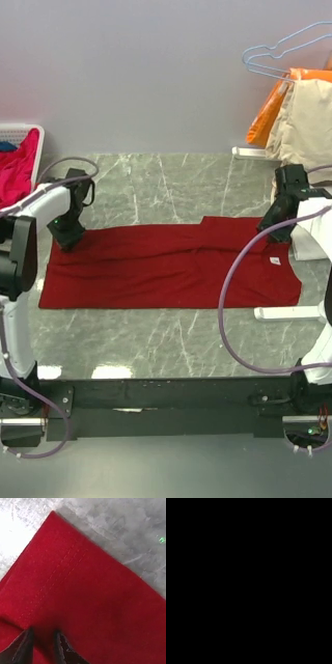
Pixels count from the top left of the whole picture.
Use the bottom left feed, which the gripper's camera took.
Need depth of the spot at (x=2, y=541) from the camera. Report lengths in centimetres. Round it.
About 13 centimetres
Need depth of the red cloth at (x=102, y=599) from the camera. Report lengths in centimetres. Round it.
About 14 centimetres
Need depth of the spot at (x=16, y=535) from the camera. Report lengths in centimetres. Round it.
About 13 centimetres
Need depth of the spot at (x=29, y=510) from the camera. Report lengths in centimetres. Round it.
About 12 centimetres
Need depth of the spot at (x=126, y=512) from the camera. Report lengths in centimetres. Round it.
About 12 centimetres
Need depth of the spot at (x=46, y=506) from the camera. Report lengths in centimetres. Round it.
About 12 centimetres
